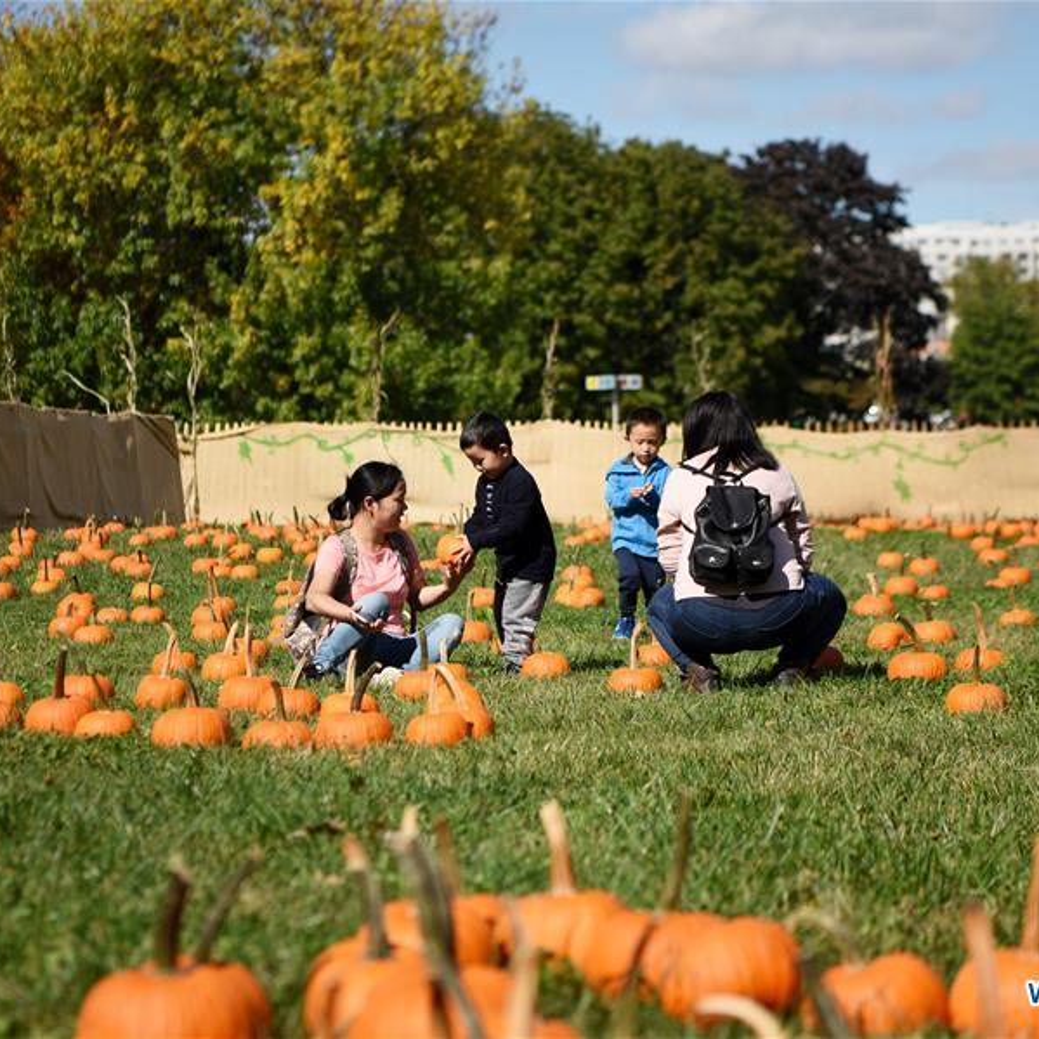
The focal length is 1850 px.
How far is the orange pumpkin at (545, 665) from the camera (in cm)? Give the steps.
Edges: (521, 667), (571, 667)
Physical size: about 27.4 cm
Size in pixels = 571 - 521 = 50 px
Distance = focal length * physical size / size in pixels = 1850 * 27.4 / 50 = 1013.8 cm
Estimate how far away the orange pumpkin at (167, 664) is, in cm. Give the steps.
Edges: (175, 629), (137, 707)
Physical size: about 38.8 cm
Size in pixels = sqrt((175 - 137)^2 + (707 - 629)^2) = 87 px
Distance = focal length * physical size / size in pixels = 1850 * 38.8 / 87 = 825.1 cm
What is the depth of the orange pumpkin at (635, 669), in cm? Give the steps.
Edges: (637, 626), (637, 694)
Physical size: about 33.8 cm
Size in pixels = 694 - 626 = 68 px
Distance = focal length * physical size / size in pixels = 1850 * 33.8 / 68 = 919.6 cm
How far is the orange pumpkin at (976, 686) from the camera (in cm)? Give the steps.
Edges: (976, 646), (976, 714)
Physical size: about 31.8 cm
Size in pixels = 714 - 646 = 68 px
Distance = focal length * physical size / size in pixels = 1850 * 31.8 / 68 = 865.1 cm
